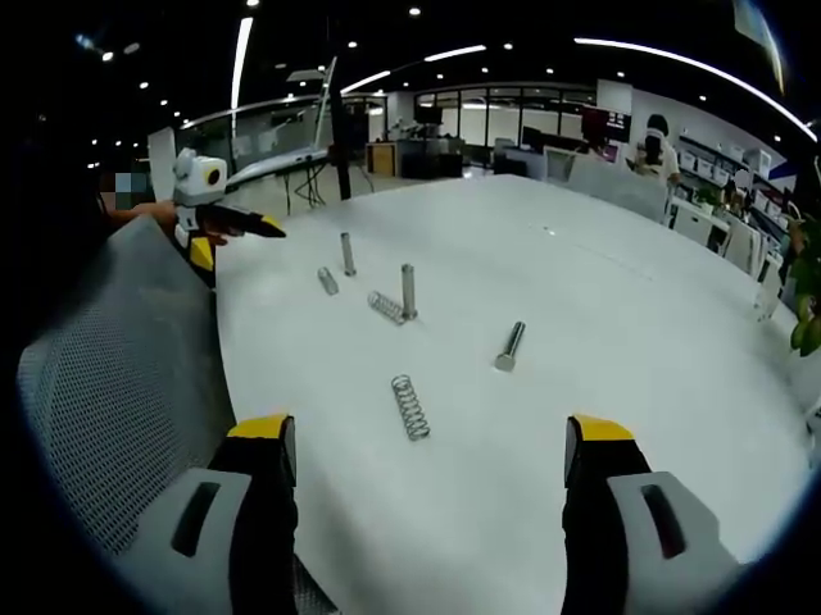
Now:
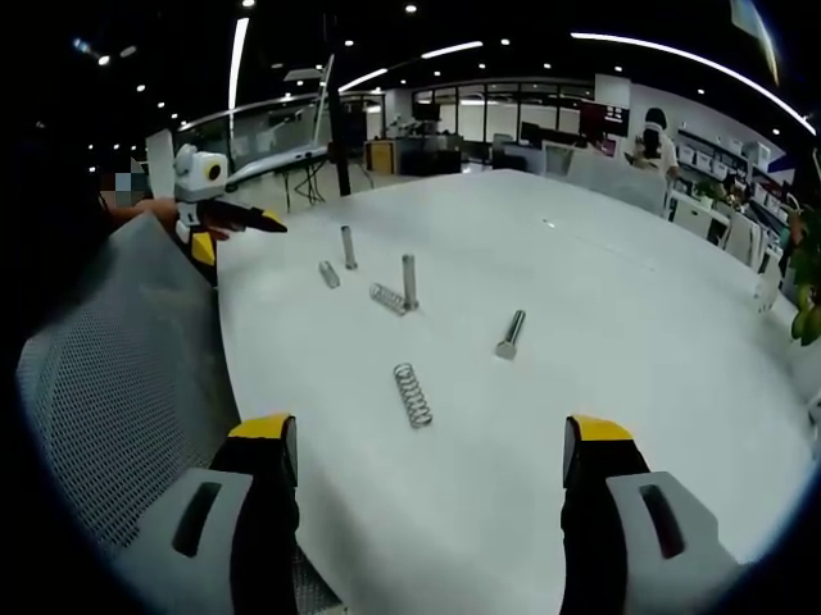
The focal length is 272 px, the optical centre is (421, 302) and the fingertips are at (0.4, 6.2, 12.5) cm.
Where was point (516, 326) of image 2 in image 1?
[515, 338]
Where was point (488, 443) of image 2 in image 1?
[485, 455]
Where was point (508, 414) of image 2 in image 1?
[506, 425]
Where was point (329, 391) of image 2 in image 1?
[326, 400]
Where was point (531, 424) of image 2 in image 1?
[529, 435]
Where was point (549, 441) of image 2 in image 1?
[547, 449]
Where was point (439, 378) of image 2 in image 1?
[438, 389]
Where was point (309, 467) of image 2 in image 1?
[308, 470]
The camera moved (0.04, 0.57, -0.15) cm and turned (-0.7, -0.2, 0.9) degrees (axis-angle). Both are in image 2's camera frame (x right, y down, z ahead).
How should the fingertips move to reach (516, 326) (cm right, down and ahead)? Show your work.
Match in image 1: (515, 338)
Lens distortion: small
Without the rotation = (515, 338) rotated by (0.7, 0.2, -0.9) degrees = (516, 333)
Shift in y = 333 - 326 = 7 px, too small to triangulate
Depth by eye ~ 24.0 cm
Right of the camera ~ 8.8 cm
Down from the camera ~ 2.3 cm
From the fingertips = (right, down, depth) - fingertips = (8.8, 2.3, 24.0) - (0.4, 6.2, 12.5) = (8.4, -3.9, 11.5) cm
Between the fingers? no
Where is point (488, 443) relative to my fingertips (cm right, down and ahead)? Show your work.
Match in image 1: (485, 455)
Lens distortion: too large to triangulate
Depth by eye ~ 16.0 cm
Right of the camera ~ 4.5 cm
Down from the camera ~ 9.4 cm
From the fingertips = (right, down, depth) - fingertips = (4.5, 9.4, 16.0) - (0.4, 6.2, 12.5) = (4.1, 3.2, 3.5) cm
Between the fingers? no
